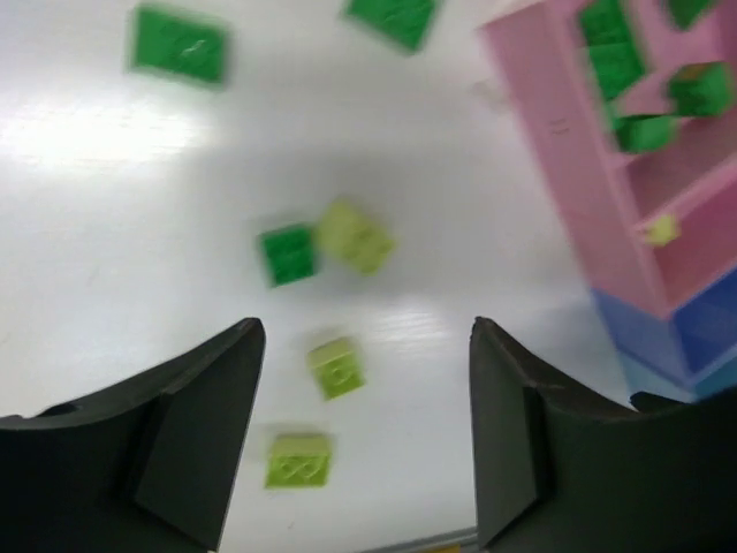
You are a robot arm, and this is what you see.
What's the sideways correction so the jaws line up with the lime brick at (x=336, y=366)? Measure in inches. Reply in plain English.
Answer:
The side offset from the fingertips to the lime brick at (x=336, y=366) works out to 0.6 inches to the left.
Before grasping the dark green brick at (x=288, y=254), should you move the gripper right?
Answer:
no
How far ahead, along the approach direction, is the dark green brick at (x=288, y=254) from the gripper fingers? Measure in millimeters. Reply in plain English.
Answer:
Only counting the approach direction, the dark green brick at (x=288, y=254) is forward of the fingertip plane by 105 millimeters.
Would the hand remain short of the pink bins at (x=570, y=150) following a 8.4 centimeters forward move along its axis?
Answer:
yes
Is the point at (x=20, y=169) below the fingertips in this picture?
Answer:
No.
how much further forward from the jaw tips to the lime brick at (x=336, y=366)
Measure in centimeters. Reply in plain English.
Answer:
The lime brick at (x=336, y=366) lies ahead of the gripper tips, along the gripper axis, by 6.9 centimeters.
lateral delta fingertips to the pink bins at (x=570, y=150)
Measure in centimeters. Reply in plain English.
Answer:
To be in line with the pink bins at (x=570, y=150), the fingertips should slide 13.3 centimeters to the right.
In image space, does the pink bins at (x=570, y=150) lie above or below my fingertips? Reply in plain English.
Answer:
The pink bins at (x=570, y=150) appears above the fingertips in the photo.
